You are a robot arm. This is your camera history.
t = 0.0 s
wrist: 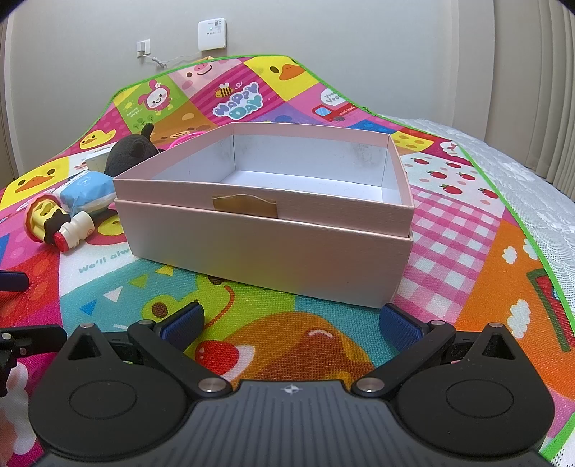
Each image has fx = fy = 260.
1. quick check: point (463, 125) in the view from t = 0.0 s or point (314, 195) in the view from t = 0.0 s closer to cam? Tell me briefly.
Point (314, 195) in the view from t = 0.0 s, I think.
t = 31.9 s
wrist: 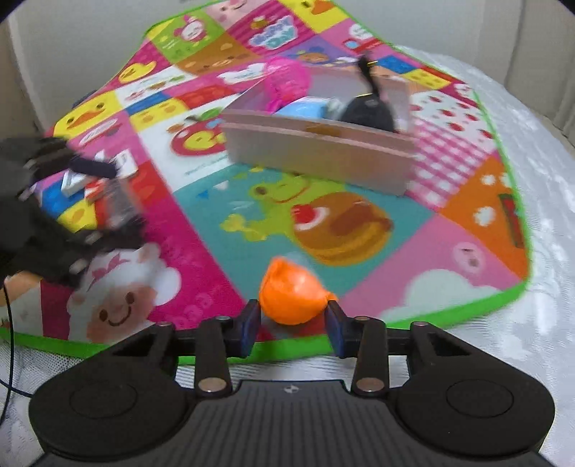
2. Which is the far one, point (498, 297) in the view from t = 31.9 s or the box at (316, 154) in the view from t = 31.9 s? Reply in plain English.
Farther: the box at (316, 154) in the view from t = 31.9 s
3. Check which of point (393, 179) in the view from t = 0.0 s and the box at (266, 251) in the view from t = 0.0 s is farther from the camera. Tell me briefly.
Looks like point (393, 179) in the view from t = 0.0 s.
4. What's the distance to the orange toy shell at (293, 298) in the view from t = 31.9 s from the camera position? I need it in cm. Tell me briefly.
Approximately 12.8cm.
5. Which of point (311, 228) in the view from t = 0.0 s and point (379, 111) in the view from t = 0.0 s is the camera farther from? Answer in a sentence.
Point (379, 111) in the view from t = 0.0 s is the farther one.
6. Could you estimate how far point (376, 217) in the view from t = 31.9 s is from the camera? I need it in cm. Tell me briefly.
Looks like 23.6cm.
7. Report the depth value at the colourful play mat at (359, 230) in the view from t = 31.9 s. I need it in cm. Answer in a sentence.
The depth is 22.7cm.
